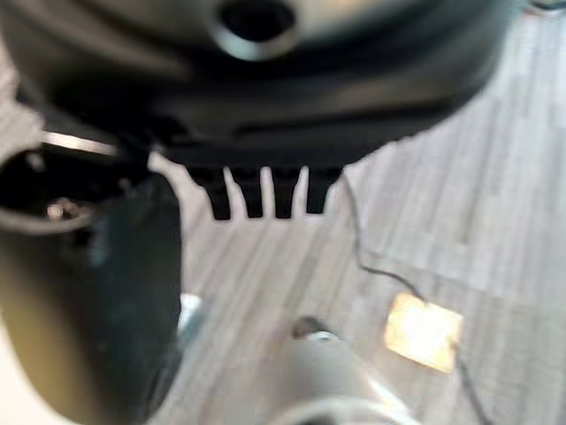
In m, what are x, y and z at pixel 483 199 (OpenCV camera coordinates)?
(0.459, -0.050, 0.611)

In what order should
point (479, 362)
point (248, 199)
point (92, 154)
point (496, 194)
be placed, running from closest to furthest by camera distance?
point (92, 154)
point (248, 199)
point (479, 362)
point (496, 194)

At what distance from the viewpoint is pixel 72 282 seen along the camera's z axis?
0.208 ft

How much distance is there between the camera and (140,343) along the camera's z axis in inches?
3.31

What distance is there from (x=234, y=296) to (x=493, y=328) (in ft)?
1.77

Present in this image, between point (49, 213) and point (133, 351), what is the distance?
0.155ft

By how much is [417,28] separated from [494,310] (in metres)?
0.65

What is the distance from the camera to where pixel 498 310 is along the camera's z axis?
1.713 feet

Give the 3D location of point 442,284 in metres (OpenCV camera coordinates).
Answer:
(0.335, 0.132, 0.559)

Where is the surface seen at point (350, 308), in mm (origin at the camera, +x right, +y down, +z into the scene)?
(148, 189, 579)

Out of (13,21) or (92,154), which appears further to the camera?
(92,154)

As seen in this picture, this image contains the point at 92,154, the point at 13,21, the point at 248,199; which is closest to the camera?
the point at 13,21

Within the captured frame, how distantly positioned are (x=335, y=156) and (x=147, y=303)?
7.2cm

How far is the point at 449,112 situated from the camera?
0.06 metres

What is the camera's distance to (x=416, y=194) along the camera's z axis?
2.122 feet

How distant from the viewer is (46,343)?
0.07 meters

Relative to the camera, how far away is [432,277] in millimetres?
569

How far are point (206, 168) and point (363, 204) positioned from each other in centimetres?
62.0

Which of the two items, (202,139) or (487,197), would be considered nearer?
(202,139)

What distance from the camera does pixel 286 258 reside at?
2.149ft

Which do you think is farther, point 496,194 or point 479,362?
point 496,194

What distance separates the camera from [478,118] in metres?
0.69

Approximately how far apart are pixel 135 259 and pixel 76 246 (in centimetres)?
1.7
